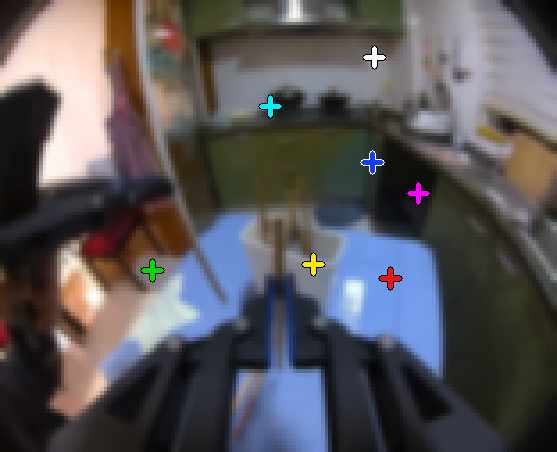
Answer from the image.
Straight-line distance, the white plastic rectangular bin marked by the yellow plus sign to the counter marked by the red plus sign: 0.24m.
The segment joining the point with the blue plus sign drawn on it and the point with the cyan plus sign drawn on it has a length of 1.09m.
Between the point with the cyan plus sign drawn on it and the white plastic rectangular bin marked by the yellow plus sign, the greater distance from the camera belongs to the point with the cyan plus sign drawn on it.
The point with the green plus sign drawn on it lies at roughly 1.47m from the camera.
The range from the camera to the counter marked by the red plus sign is 0.40m.
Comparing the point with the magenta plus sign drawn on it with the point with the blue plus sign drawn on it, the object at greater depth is the point with the blue plus sign drawn on it.
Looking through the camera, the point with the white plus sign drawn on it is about 1.41m away.
